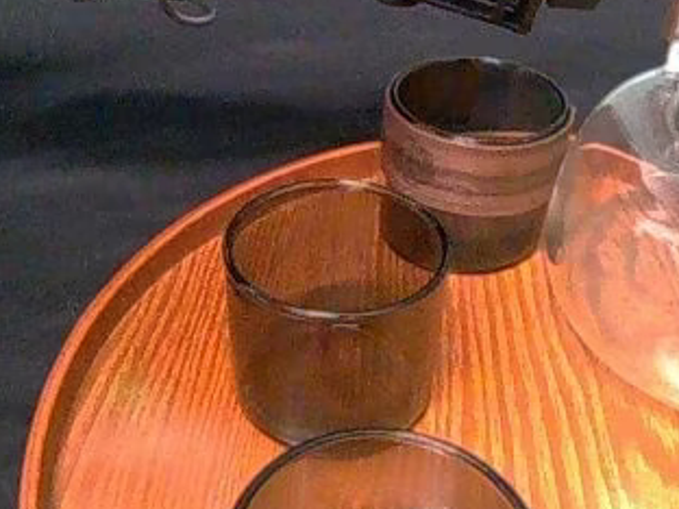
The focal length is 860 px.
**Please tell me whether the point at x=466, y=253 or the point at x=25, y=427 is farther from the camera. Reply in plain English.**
Of the pair the point at x=466, y=253 and the point at x=25, y=427, the one farther out is the point at x=466, y=253.

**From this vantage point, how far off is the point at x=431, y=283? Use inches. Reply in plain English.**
The camera sees the point at x=431, y=283 at a depth of 9.4 inches.

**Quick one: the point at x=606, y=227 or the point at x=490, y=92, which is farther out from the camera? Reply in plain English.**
Given the point at x=490, y=92 and the point at x=606, y=227, the farther one from the lens is the point at x=490, y=92.

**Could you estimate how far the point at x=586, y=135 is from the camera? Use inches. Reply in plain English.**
Relative to the camera, the point at x=586, y=135 sits at a depth of 11.5 inches.

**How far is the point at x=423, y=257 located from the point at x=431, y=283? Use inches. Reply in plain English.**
The Euclidean distance from the point at x=423, y=257 to the point at x=431, y=283 measures 1.3 inches.

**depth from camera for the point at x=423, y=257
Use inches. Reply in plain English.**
From the viewpoint of this photo, the point at x=423, y=257 is 10.7 inches away.

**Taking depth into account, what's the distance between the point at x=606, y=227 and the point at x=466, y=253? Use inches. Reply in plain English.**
distance from the point at x=606, y=227 to the point at x=466, y=253 is roughly 2.6 inches

